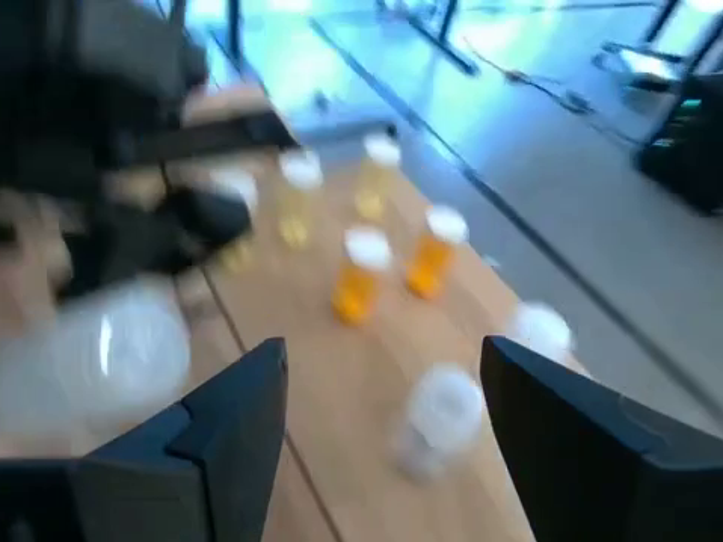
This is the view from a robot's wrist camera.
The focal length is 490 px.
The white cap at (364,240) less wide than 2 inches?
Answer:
Yep
